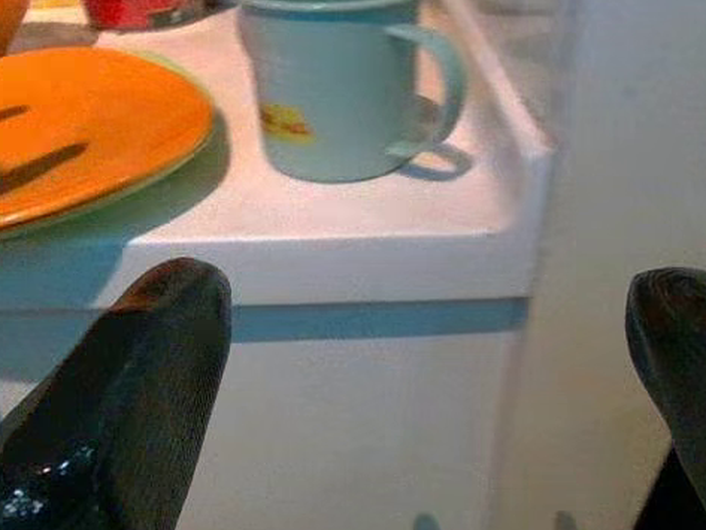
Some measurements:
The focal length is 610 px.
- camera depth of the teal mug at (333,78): 247 mm.
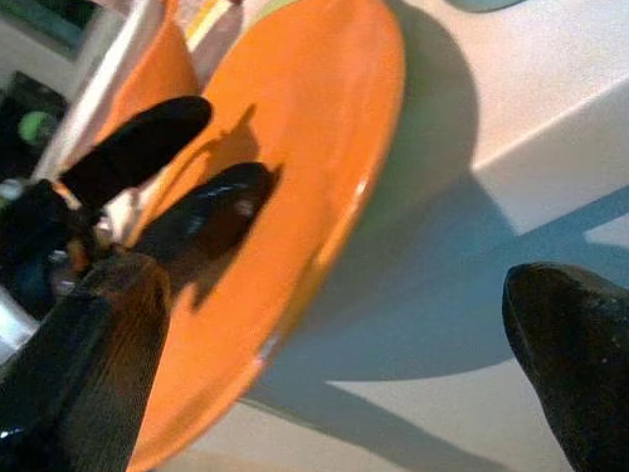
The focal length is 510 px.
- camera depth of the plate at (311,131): 183 mm.
